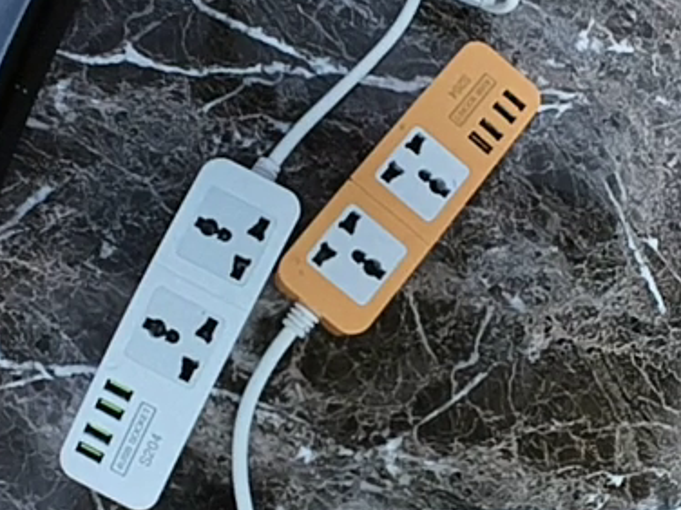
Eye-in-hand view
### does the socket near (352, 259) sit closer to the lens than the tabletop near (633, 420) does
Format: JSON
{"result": true}

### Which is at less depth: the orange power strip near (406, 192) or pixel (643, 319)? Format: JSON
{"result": "orange power strip near (406, 192)"}

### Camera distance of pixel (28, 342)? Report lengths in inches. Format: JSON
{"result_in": 10.9}

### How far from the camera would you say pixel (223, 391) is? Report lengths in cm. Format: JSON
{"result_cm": 28.9}

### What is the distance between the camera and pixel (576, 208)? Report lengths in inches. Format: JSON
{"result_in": 13.0}

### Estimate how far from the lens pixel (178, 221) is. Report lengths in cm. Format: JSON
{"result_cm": 26.5}

